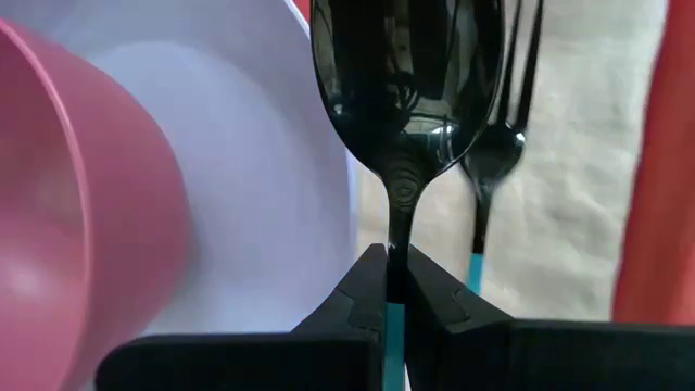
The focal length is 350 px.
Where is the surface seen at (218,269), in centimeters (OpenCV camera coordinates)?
(-7.2, 3.9, 18.7)

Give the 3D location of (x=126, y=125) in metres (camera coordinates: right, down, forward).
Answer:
(-0.080, -0.025, 0.123)

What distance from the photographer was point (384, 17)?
80mm

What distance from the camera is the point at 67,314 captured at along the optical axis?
172 millimetres

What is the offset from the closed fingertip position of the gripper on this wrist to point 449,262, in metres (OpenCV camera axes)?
(0.029, 0.009, 0.038)

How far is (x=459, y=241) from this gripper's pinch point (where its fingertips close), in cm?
4.9

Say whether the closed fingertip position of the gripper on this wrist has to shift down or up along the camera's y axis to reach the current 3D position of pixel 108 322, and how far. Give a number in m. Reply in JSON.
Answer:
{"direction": "down", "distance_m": 0.021}

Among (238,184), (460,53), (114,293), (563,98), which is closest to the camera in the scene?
(460,53)

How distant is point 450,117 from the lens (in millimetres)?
86

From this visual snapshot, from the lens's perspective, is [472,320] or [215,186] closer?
[472,320]

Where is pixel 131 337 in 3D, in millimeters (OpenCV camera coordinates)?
(-81, 51, 126)

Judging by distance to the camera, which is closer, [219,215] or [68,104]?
[68,104]

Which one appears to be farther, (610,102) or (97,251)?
(610,102)

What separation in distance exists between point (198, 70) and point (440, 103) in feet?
0.50

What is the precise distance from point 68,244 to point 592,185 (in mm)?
252

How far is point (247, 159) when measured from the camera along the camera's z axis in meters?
0.18

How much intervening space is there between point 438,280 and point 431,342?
0.050 feet

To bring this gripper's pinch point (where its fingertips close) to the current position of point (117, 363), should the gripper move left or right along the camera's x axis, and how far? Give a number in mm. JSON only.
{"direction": "left", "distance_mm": 34}

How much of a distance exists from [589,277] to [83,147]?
0.566ft

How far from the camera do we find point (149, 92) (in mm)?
200

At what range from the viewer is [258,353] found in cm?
3.5

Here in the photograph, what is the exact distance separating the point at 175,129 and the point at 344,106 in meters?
0.15

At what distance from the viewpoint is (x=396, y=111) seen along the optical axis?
86 millimetres

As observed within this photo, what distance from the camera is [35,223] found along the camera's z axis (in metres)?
0.18

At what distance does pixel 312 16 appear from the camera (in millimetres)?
83

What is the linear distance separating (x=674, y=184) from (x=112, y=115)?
0.19m

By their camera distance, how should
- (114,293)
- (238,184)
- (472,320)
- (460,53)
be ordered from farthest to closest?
(238,184) → (114,293) → (460,53) → (472,320)
